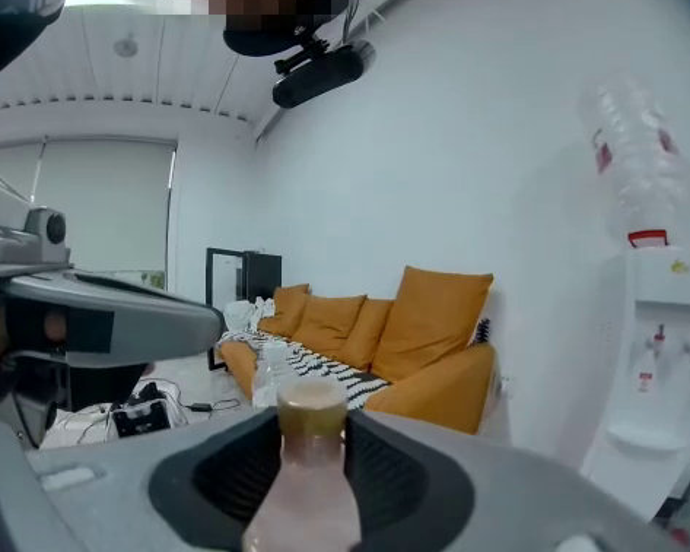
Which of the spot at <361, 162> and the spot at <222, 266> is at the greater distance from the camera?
The spot at <222, 266> is further away.
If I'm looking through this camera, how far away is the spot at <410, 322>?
That's 0.93 m.
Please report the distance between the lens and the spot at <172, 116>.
About 2.08 m.
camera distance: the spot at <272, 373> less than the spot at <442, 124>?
Yes.
